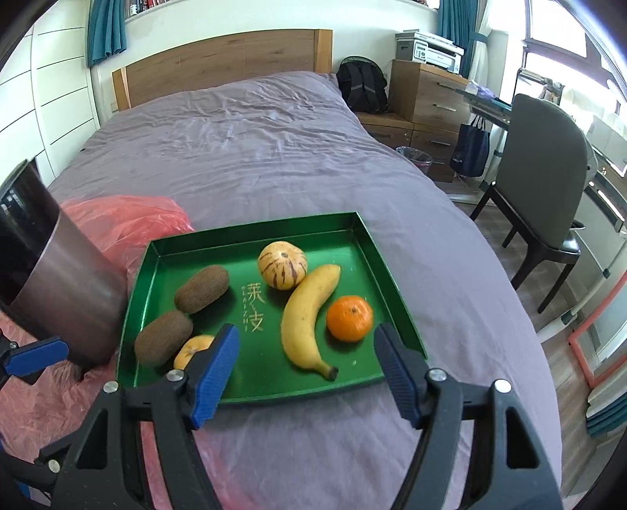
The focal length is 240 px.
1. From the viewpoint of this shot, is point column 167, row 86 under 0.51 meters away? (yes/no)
No
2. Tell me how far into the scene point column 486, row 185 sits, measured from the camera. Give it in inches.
49.4 inches
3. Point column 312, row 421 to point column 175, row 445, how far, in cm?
16.0 centimeters
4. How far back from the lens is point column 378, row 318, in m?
0.247 meters
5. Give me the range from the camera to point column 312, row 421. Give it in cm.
17.2 centimeters
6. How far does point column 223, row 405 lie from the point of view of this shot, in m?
0.170 meters
